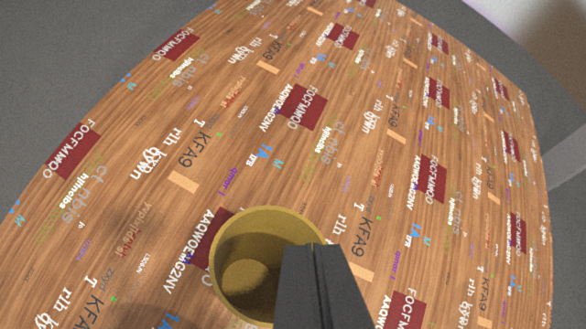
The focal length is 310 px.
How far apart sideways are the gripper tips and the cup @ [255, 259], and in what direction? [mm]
left 38
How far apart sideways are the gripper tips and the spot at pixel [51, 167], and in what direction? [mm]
left 264
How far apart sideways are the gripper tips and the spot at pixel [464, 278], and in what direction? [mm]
right 226
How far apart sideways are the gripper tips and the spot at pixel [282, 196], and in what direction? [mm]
left 12
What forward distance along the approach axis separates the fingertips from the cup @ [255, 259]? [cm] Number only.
13
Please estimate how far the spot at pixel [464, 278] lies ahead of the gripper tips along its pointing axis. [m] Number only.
0.15
